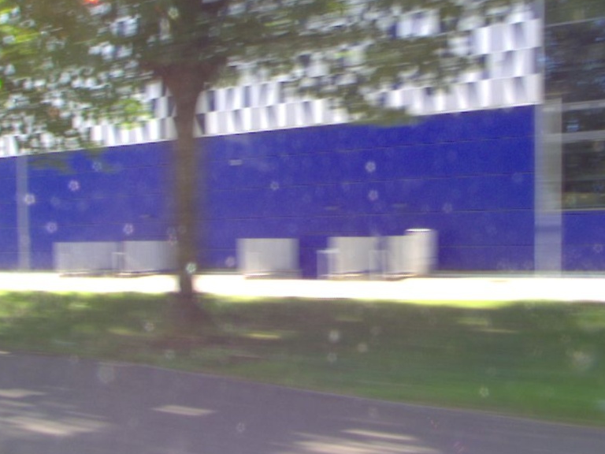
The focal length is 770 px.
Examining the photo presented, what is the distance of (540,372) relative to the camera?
26.6 feet

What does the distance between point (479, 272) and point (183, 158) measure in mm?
14171

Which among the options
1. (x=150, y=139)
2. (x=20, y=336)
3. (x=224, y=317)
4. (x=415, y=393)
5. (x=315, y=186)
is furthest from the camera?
(x=150, y=139)

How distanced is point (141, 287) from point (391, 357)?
14312 mm

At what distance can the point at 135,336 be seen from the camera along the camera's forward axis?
40.4 ft

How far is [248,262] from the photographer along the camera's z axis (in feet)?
79.1

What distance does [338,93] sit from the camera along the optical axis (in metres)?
13.0

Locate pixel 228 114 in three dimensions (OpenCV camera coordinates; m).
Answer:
(-2.62, -3.87, 27.99)

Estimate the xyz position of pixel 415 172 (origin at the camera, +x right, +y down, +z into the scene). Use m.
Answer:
(3.58, -1.65, 24.50)

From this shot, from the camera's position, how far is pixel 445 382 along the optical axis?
7.65 meters

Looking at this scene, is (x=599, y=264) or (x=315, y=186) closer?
(x=599, y=264)

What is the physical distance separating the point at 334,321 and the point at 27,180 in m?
23.1

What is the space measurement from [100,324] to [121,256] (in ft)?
53.4

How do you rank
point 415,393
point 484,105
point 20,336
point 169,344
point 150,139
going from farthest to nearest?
point 150,139 → point 484,105 → point 20,336 → point 169,344 → point 415,393

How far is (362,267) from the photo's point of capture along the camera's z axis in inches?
940

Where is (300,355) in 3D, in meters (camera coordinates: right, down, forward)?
(-0.02, 1.61, 9.96)

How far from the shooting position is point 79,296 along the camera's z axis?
1940 centimetres

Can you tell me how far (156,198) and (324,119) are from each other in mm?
7735

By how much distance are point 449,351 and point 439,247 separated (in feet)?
44.9

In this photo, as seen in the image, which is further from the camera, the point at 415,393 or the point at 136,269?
the point at 136,269

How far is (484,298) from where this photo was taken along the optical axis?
50.9 ft

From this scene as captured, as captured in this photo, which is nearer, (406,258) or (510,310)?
(510,310)

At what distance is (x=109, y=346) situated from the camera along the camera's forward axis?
436 inches
